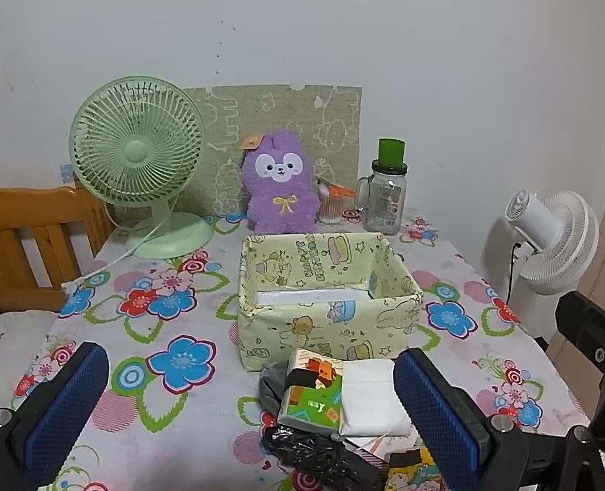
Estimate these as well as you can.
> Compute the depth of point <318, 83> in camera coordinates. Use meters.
The depth is 0.662m.
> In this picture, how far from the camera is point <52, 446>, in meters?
I'd estimate 0.057m.
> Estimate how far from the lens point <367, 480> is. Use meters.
The camera is 0.240m from point <367, 480>.
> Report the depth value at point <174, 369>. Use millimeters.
That's 365mm.
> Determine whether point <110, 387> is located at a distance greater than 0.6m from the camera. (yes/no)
No
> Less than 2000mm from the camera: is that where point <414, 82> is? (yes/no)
Yes
